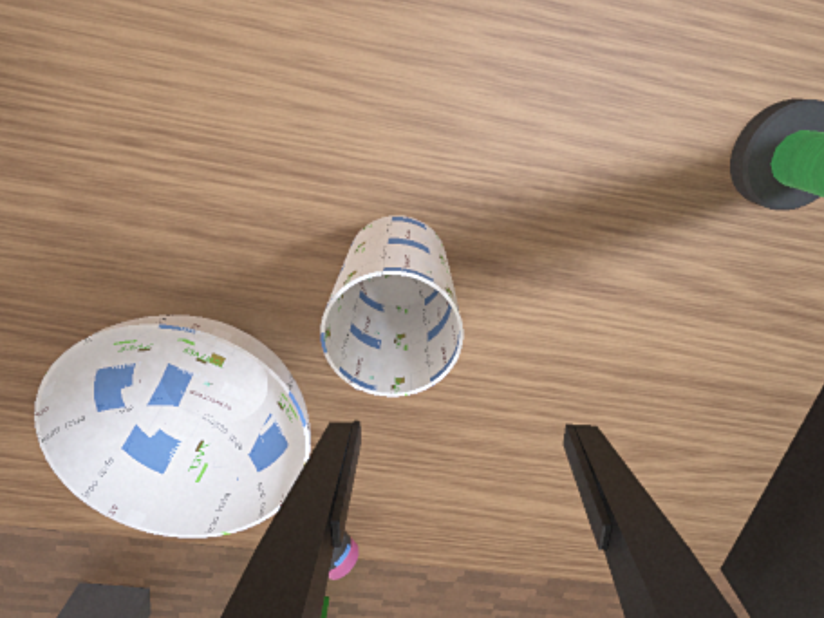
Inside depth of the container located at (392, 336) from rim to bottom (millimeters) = 132
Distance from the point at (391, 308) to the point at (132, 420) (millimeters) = 263
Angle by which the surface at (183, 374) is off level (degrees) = 0
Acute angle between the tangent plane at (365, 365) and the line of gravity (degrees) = 1
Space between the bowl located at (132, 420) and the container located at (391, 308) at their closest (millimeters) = 62
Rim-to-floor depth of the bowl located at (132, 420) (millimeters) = 85
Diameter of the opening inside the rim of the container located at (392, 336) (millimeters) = 87
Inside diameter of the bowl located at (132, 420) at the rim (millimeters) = 206
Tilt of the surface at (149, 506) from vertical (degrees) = 17
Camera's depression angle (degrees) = 64
